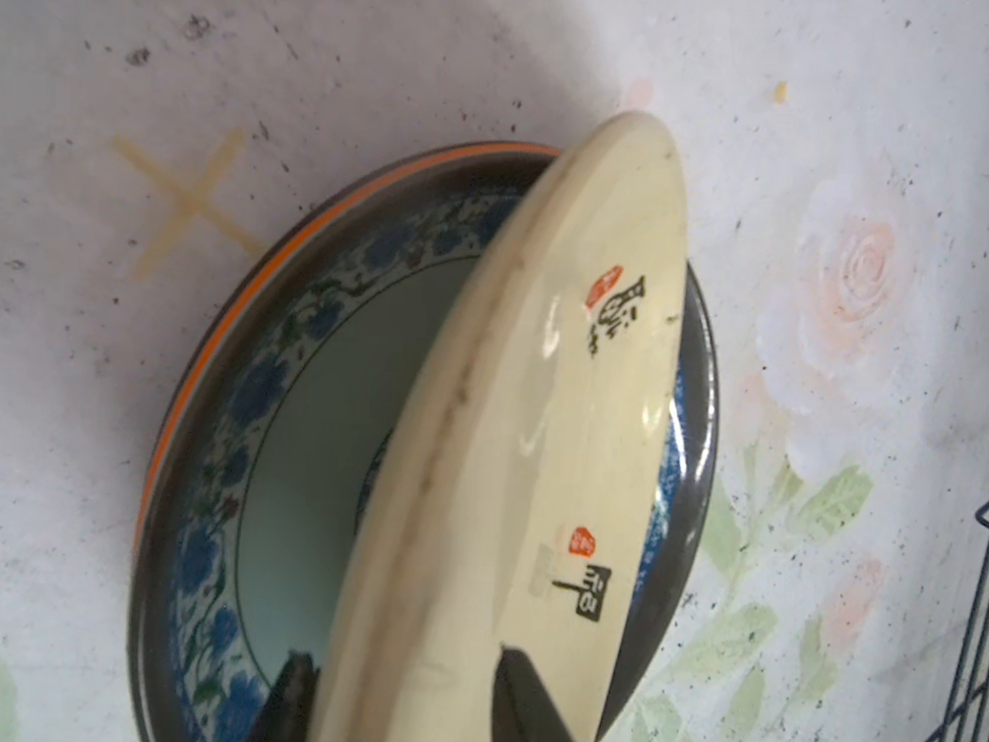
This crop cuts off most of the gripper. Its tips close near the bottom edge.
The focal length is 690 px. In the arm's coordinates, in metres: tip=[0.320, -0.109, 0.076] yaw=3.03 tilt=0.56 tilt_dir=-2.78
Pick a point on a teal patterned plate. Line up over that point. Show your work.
Teal patterned plate: pixel (220, 480)
Spot straight below the gripper: (286, 538)
Gap right in the picture ≈ -0.014 m
Gap up in the picture ≈ 0.017 m
Picture right, in the arm's axes = (cos(yaw), sin(yaw)) = (cos(3.03), sin(3.03)) = (-0.994, 0.111)
Picture up, in the arm's axes = (-sin(yaw), cos(yaw)) = (-0.111, -0.994)
Move = gap right × picture right + gap up × picture up = -0.014 × (-0.994, 0.111) + 0.017 × (-0.111, -0.994) = (0.012, -0.018) m
New position = tip + move = (0.320, -0.109) + (0.012, -0.018) = (0.332, -0.127) m
Distance to move = √(0.012² + (-0.018)²) = 0.022 m
Lined up to begin with (within 0.02 m)? 0.022 ≥ 0.02, so no
